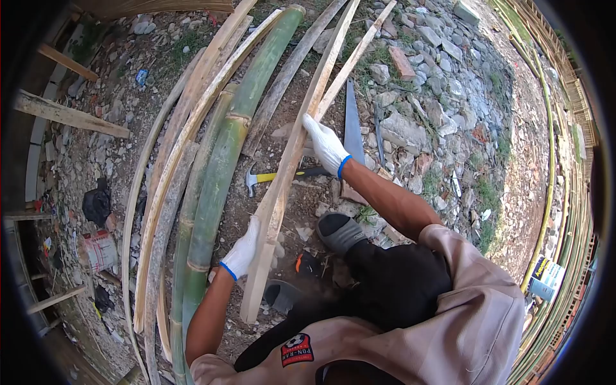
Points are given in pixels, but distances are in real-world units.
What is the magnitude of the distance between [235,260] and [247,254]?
3.2cm

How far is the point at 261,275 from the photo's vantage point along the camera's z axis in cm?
37.6

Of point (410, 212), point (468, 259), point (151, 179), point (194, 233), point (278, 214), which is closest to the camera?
point (468, 259)

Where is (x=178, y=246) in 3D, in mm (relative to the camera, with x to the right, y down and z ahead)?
(-378, 170, 483)

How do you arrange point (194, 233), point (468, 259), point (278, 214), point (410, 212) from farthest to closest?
point (194, 233), point (278, 214), point (410, 212), point (468, 259)

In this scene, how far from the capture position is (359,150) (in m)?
0.57

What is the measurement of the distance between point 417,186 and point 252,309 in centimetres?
60.4

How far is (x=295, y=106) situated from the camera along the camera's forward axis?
57.1cm

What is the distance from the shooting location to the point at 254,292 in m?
0.37

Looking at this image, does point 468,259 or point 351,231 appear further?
point 351,231

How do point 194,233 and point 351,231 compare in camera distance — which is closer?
point 194,233

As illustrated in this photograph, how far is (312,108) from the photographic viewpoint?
44.2 cm

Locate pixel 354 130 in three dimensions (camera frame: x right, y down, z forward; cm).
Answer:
(15.0, -18.1, 57.2)

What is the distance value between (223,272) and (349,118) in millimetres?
539

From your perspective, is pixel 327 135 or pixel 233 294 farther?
pixel 233 294

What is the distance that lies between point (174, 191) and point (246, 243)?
306mm

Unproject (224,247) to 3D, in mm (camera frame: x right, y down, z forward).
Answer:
(-247, 175, 548)

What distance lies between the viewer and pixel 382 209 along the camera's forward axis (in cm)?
38.2

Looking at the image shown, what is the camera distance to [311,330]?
25.7 centimetres

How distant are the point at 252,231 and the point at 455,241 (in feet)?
1.26

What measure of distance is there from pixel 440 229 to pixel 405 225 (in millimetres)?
95

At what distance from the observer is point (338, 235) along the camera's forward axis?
52.6 centimetres

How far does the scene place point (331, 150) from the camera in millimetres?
397
